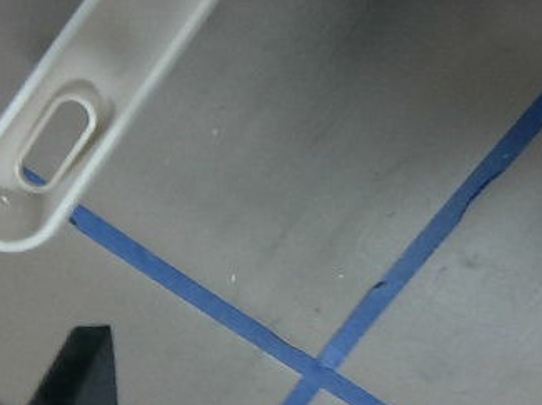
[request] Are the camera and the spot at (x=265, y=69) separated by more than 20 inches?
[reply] no
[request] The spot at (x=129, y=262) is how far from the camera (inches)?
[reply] The spot at (x=129, y=262) has a depth from the camera of 12.9 inches.
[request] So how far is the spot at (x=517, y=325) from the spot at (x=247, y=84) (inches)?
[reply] The spot at (x=517, y=325) and the spot at (x=247, y=84) sit about 6.0 inches from each other.
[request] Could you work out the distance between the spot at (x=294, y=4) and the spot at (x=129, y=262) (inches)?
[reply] A straight line from the spot at (x=294, y=4) to the spot at (x=129, y=262) would be 5.0 inches long.
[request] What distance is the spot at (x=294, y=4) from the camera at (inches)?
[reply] The estimated depth of the spot at (x=294, y=4) from the camera is 11.4 inches.
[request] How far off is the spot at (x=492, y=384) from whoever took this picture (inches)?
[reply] The spot at (x=492, y=384) has a depth from the camera of 13.5 inches.
